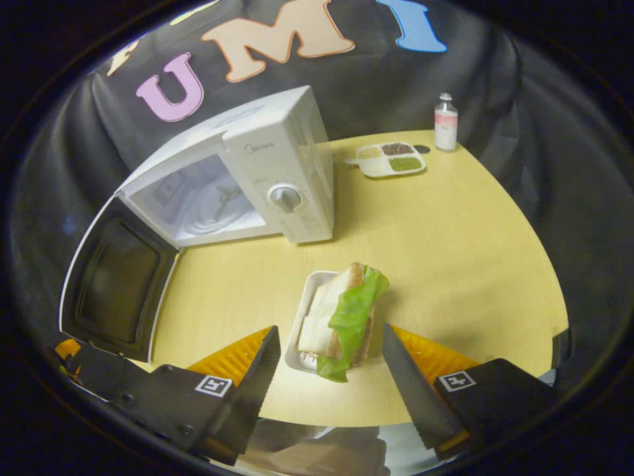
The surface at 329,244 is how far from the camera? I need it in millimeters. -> 357 millimeters
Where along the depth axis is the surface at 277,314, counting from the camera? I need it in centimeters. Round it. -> 30 centimeters
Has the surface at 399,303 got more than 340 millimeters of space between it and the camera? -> no
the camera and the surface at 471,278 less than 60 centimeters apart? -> yes
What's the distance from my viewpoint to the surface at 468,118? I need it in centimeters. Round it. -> 43 centimeters
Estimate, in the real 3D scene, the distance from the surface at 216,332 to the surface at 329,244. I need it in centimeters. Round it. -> 27 centimeters
